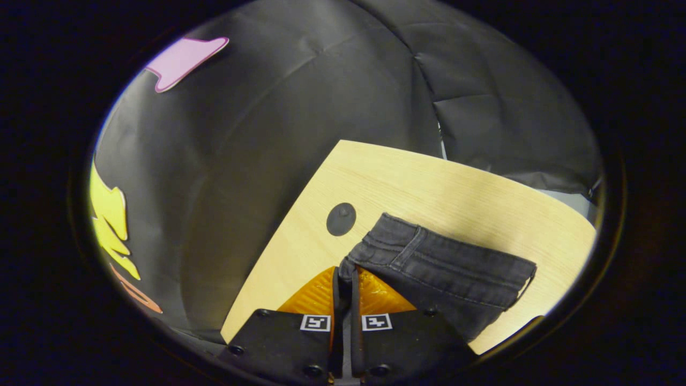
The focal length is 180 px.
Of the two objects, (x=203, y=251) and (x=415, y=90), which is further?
(x=415, y=90)

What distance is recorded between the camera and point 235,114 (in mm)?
231

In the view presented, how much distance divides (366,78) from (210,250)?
0.563m

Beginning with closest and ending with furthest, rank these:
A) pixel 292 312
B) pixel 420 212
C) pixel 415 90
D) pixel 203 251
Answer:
pixel 292 312
pixel 420 212
pixel 203 251
pixel 415 90

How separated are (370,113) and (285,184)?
0.267 meters

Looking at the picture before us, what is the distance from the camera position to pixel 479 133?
47.0 centimetres

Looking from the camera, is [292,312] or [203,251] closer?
[292,312]

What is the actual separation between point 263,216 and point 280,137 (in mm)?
189

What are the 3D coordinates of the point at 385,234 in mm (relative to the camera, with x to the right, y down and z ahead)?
(35, 36, 139)

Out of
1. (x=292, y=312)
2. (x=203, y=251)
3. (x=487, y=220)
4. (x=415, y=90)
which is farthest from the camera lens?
(x=415, y=90)

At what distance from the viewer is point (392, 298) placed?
0.264 feet

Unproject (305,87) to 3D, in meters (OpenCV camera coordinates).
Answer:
(-0.078, -0.251, 0.275)

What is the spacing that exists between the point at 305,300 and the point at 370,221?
0.149 m

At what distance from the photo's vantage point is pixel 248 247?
13.07 inches

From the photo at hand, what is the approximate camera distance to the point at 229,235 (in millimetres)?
298

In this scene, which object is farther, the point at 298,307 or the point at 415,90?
the point at 415,90

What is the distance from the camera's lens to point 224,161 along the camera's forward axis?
25.4 centimetres

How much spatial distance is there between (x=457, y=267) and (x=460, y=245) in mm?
20

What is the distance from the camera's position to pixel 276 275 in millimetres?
274

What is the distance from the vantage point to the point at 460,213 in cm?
14.4

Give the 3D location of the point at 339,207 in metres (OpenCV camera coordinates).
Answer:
(-0.006, 0.017, 0.261)

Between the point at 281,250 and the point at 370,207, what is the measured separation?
7.78 inches

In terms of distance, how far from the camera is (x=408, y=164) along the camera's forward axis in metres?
0.219
